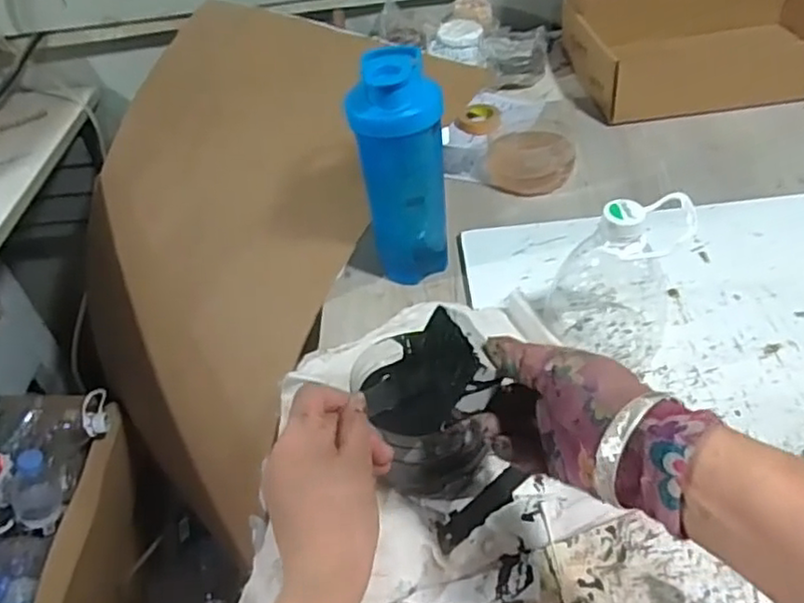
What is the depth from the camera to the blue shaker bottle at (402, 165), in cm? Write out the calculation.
Opposite edges: (381, 47), (433, 274)
Actual span across the view ≈ 22.8 cm
Apparent span = √((433 - 381)² + (274 - 47)²) = 233 px
Focal length ≈ 660 px
Depth = focal length × actual span / apparent span = 660 × 22.8 / 233 = 64.6 cm
